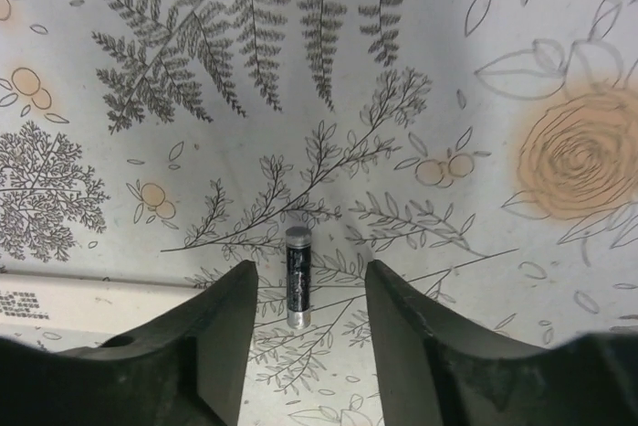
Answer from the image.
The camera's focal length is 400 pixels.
Q: If the picture were rotated 90 degrees to the right, would the battery at pixel column 297, row 234 sit above or below the white strip?
A: below
Q: Is the strip of image to the left of the white strip wider than the strip to its right?
A: no
Q: A horizontal line sweeps down the photo from the top edge. Which of the white strip or the battery at pixel column 297, row 234 does it touch first?
A: the battery
Q: In OpenGL-style texture coordinates with v = 0 at the bottom of the image, which has the greater v, the white strip or the battery at pixel column 297, row 234?
A: the battery
